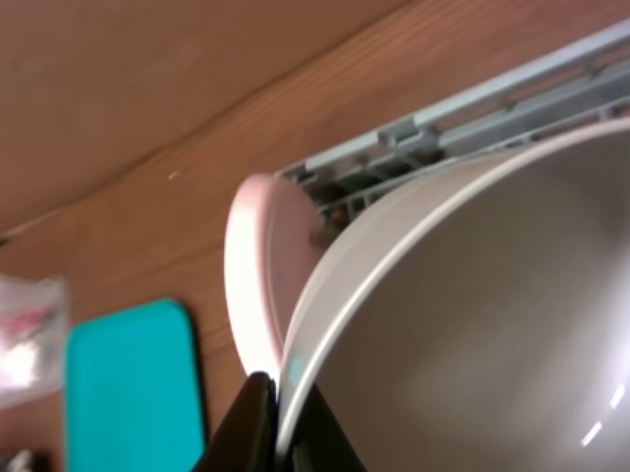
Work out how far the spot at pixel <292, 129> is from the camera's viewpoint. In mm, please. 539 millimeters.
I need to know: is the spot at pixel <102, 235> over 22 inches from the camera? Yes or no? Yes.
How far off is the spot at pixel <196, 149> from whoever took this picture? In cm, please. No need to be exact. 63 centimeters.
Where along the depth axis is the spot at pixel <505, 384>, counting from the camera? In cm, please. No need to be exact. 14 centimeters.
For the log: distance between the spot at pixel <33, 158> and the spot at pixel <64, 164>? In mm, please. 45 millimeters.
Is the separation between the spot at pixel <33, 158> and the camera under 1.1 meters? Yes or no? Yes.
